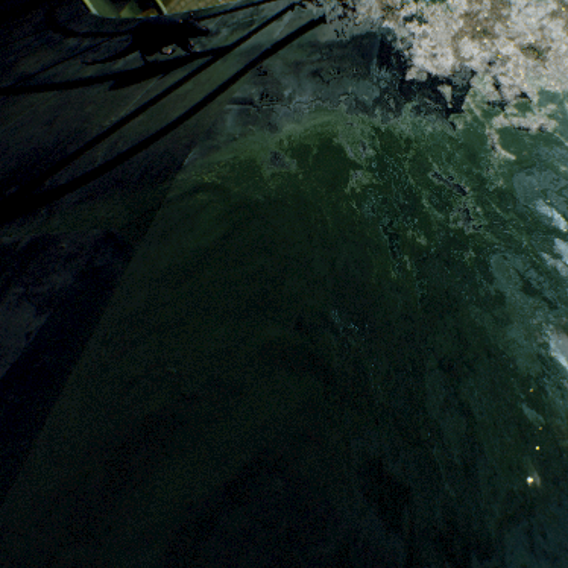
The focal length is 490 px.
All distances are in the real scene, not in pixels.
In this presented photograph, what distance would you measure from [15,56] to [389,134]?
12.2ft

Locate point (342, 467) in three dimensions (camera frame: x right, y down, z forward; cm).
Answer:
(11, 32, 91)

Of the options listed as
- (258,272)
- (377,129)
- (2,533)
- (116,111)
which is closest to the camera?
(2,533)

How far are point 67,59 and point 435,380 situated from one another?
3407mm

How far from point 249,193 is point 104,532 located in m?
0.91

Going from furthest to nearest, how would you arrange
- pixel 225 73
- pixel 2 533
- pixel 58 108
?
pixel 58 108 → pixel 225 73 → pixel 2 533

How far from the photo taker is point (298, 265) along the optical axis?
1.26m

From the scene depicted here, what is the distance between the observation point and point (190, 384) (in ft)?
3.81

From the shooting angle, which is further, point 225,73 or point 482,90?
point 225,73

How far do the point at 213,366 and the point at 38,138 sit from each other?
191cm

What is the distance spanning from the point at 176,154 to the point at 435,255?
103cm

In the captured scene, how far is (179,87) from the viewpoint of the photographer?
2.22 m

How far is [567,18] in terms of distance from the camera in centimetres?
202

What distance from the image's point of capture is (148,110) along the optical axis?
2187 millimetres

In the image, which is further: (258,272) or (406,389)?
(258,272)

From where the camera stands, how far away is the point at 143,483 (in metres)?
1.06

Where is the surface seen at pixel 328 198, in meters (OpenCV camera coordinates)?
(0.13, -0.25, 1.38)

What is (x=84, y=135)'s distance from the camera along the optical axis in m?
2.29

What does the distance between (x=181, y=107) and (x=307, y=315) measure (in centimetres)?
132

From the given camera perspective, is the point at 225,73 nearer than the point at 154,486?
No

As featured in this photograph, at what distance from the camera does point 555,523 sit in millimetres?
811

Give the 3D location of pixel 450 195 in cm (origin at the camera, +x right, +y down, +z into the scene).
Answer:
(49, -26, 135)

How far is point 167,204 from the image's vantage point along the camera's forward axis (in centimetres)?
160
